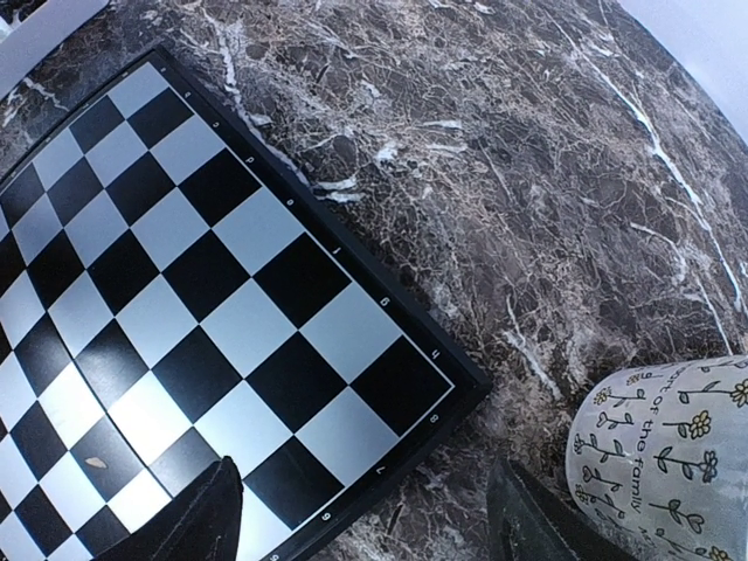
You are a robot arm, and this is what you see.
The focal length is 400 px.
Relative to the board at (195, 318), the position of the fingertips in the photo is lower.
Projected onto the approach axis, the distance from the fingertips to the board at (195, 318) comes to 3 inches.
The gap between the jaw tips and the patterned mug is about 4 inches.
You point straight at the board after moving 3 inches to the left and 0 inches up.
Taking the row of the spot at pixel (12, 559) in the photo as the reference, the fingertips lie above it.
